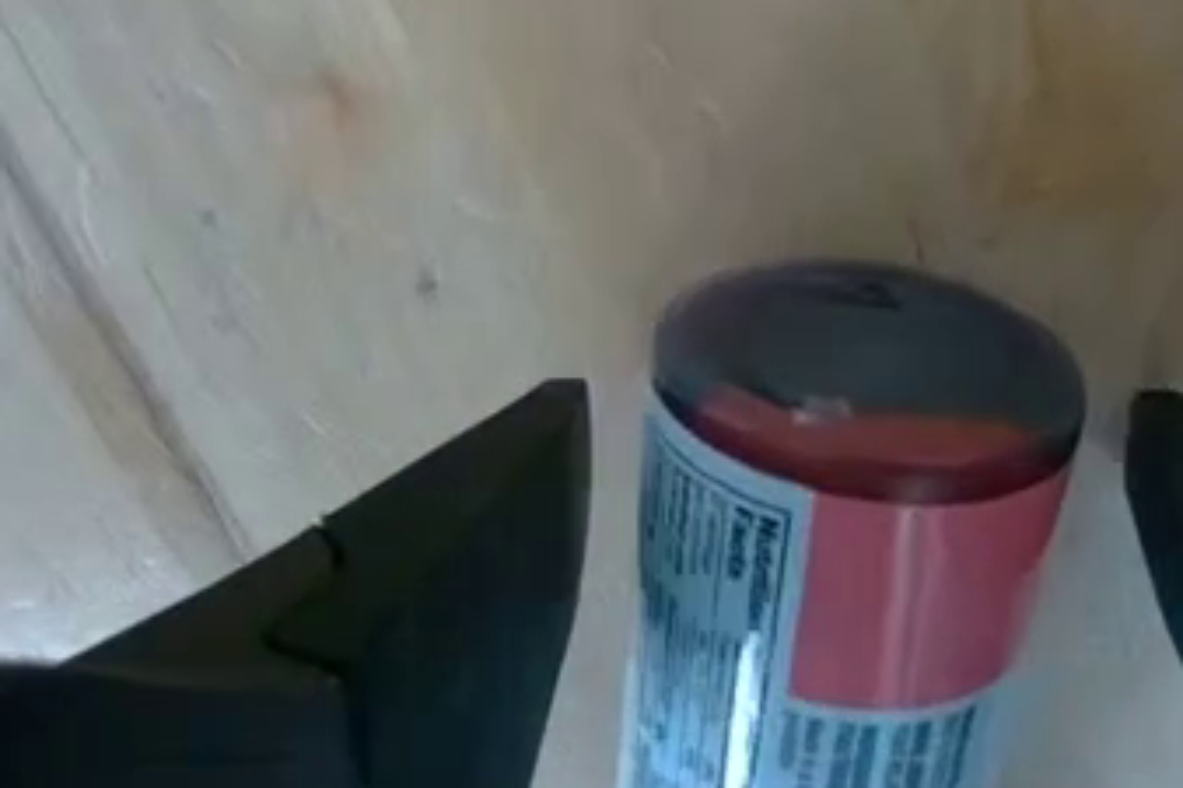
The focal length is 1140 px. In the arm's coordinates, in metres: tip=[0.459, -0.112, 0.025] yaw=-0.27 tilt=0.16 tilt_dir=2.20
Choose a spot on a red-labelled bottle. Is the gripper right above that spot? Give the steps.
Red-labelled bottle: at (838, 558)
Where the gripper would land: (864, 432)
Gap right in the image ≈ -0.001 m
Gap up in the image ≈ 0.003 m
Image right, in the arm's axes = (cos(yaw), sin(yaw)) = (cos(-0.27), sin(-0.27)) = (0.964, -0.267)
Image up, in the arm's axes = (-sin(yaw), cos(yaw)) = (0.267, 0.964)
Move = gap right × image right + gap up × image up = -0.001 × (0.964, -0.267) + 0.003 × (0.267, 0.964) = (0.000, 0.003) m
New position = tip + move = (0.459, -0.112) + (0.000, 0.003) = (0.459, -0.109) m
Distance to move = √(0.000² + 0.003²) = 0.003 m
Lined up (within 0.02 m)? 0.003 < 0.02, so yes
